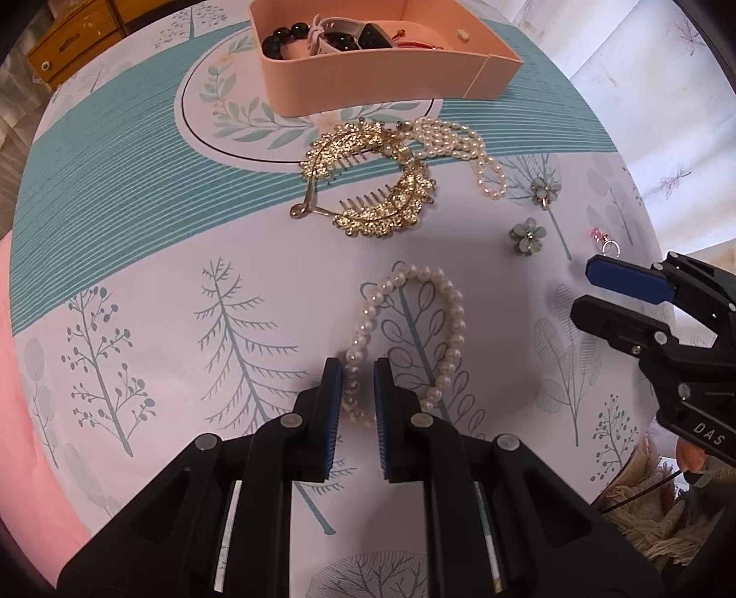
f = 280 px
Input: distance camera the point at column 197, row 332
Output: 12.6 cm.
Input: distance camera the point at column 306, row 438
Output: 7.5 cm.
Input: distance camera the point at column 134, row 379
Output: 11.5 cm.
